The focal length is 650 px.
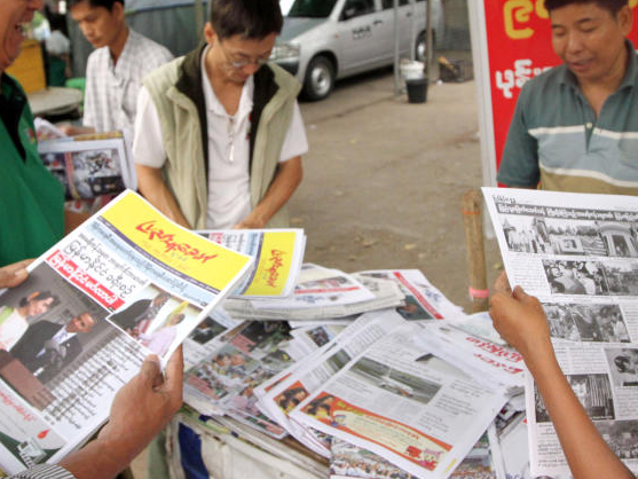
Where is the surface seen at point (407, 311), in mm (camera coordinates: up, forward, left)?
(-180, 1672, -225)

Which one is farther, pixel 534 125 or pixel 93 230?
pixel 534 125

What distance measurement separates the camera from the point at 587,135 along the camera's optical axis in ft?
6.37

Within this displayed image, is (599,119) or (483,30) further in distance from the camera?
(483,30)

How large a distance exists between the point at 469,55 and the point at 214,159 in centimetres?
952

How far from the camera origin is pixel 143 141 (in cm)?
216

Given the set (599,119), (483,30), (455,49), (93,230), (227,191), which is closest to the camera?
(93,230)

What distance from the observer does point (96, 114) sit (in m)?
3.34

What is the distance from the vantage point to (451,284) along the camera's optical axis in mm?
3928

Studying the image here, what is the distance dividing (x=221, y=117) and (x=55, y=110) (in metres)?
3.65

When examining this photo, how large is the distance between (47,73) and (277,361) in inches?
312

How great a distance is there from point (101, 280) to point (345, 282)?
2.39 ft

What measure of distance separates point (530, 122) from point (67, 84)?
6.37 meters

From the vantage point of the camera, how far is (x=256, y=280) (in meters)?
1.62

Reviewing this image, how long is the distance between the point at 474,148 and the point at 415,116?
1.59m

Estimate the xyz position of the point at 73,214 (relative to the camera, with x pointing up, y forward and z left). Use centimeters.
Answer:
(7, 184, 70)

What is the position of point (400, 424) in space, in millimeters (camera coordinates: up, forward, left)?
(-346, 1246, -152)

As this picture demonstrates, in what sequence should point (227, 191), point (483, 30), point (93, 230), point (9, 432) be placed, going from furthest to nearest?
point (483, 30)
point (227, 191)
point (93, 230)
point (9, 432)

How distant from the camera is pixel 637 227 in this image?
1.22 m

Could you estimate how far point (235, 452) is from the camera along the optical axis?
1.37 m

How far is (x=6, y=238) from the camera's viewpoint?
54.8 inches

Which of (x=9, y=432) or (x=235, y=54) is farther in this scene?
(x=235, y=54)

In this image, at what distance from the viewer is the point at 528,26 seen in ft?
9.30
